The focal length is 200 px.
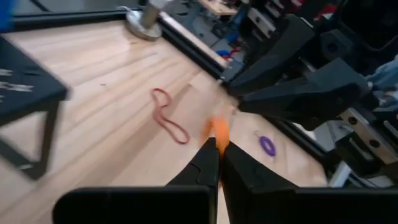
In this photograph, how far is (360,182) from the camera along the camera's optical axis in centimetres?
63.8

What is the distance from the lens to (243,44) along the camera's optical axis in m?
0.220

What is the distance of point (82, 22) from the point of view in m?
0.428

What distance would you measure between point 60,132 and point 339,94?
300 mm

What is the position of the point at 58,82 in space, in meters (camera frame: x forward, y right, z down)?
(0.139, -0.099, -0.022)

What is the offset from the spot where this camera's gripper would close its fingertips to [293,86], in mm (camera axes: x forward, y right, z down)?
(25, 52, -38)

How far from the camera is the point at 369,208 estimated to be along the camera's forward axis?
3.6 centimetres

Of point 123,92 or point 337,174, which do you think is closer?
point 123,92

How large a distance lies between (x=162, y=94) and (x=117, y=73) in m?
0.094

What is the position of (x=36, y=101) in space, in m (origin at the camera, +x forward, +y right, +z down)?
(0.123, -0.101, -0.008)

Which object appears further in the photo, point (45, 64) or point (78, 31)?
point (78, 31)

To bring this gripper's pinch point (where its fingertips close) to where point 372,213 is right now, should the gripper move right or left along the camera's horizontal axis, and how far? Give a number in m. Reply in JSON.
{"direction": "right", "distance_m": 0.021}

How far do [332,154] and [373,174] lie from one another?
1.760 feet

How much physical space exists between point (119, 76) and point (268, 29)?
0.294 meters

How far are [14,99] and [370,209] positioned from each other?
162 mm

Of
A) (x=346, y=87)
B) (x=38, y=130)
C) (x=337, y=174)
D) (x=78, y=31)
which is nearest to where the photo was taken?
(x=346, y=87)

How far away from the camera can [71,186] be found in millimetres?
222

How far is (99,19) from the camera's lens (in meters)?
0.470

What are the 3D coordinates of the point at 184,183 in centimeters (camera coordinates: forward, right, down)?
(6.1, -0.5, 2.1)

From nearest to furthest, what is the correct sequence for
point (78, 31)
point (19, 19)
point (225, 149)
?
1. point (225, 149)
2. point (19, 19)
3. point (78, 31)

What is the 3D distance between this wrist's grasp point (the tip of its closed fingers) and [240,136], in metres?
0.377

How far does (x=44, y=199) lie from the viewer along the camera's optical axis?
0.664 ft

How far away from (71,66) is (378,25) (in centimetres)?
39.5

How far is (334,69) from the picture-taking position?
0.442 ft

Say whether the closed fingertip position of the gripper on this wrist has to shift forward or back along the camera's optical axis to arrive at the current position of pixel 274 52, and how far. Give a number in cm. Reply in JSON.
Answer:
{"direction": "forward", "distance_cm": 3.8}

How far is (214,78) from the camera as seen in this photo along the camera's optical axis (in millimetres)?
609

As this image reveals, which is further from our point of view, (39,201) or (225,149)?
(39,201)
